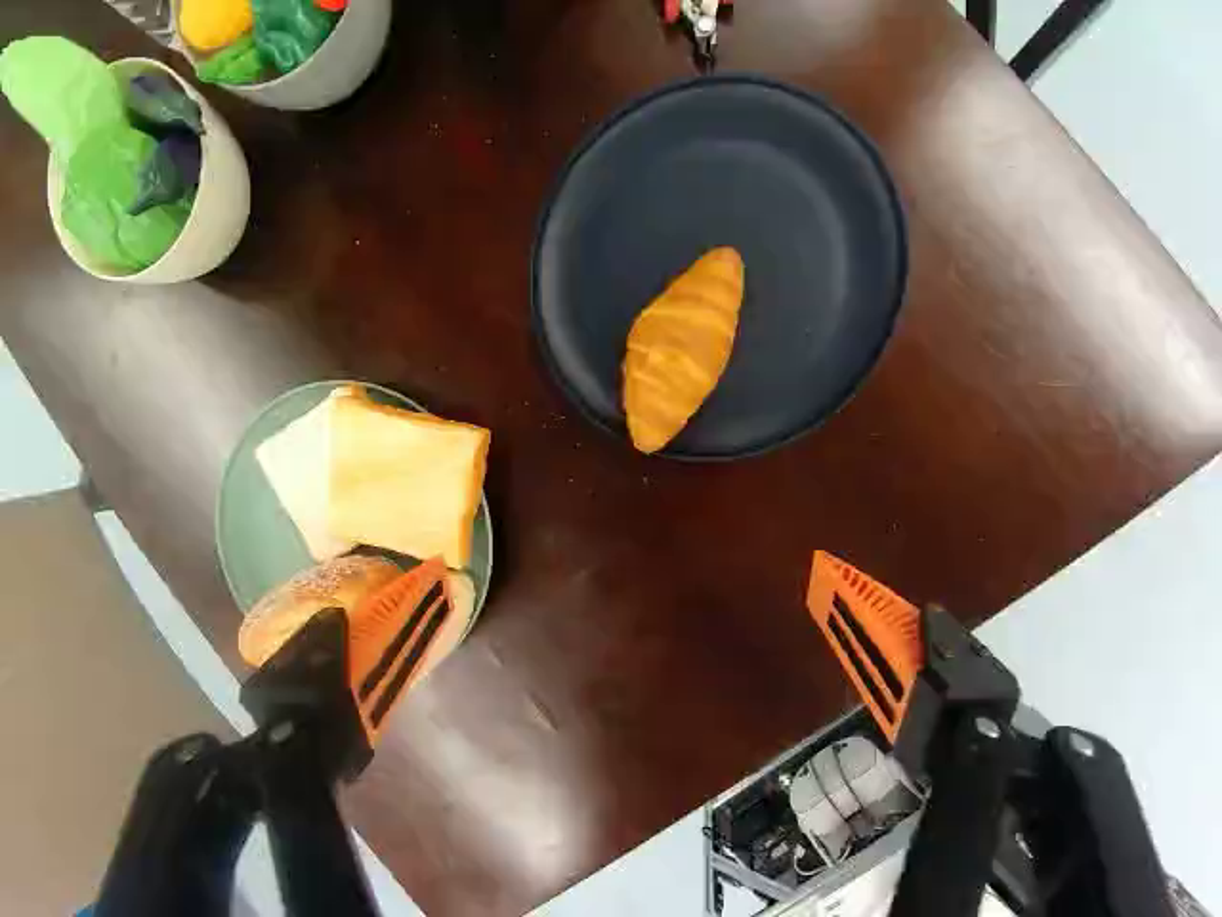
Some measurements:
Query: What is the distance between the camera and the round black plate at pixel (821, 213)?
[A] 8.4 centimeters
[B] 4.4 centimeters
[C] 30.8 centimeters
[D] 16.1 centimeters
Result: C
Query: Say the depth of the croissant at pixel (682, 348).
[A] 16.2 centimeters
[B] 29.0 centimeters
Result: B
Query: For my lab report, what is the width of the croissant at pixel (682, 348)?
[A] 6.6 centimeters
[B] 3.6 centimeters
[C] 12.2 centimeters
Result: A
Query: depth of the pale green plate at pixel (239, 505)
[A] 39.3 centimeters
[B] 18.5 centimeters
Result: A
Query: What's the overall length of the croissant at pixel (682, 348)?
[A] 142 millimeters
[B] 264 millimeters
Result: A
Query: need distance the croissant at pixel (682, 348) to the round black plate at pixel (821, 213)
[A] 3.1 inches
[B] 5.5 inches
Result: B
